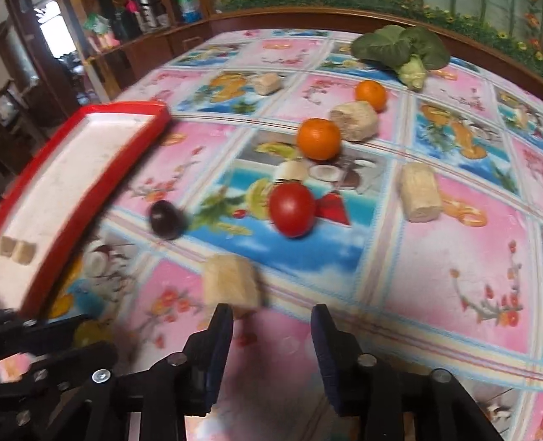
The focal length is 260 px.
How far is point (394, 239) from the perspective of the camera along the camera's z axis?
0.495 ft

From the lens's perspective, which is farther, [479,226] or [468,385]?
[479,226]

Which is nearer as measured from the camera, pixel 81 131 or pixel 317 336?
pixel 317 336

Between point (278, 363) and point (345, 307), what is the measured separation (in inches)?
1.85

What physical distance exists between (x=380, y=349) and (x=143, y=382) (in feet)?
0.37

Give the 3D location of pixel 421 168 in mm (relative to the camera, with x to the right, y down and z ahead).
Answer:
(99, -37, 150)

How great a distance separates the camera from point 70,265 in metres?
0.17

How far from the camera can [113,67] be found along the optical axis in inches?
57.86

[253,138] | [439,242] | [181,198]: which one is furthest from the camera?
[253,138]

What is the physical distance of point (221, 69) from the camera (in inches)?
14.10

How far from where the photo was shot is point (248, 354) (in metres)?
0.12

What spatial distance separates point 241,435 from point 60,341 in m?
0.12

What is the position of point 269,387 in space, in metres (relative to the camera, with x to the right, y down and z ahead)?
(-0.001, 0.084, 0.110)

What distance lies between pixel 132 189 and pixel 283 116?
6.33 inches

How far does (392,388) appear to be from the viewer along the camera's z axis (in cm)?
5.7

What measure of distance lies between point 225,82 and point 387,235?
296 millimetres

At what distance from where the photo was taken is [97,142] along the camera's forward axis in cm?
27.3

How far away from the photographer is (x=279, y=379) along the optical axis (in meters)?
0.11

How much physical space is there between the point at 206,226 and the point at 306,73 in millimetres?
262

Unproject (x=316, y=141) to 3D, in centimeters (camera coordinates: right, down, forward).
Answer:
(3.2, -5.7, 17.9)

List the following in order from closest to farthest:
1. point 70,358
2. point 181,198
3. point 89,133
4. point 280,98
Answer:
point 70,358, point 181,198, point 280,98, point 89,133

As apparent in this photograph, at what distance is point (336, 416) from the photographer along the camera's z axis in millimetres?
97

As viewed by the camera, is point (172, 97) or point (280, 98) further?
point (172, 97)
